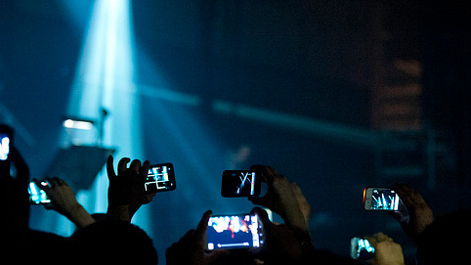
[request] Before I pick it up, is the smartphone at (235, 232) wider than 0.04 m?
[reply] Yes.
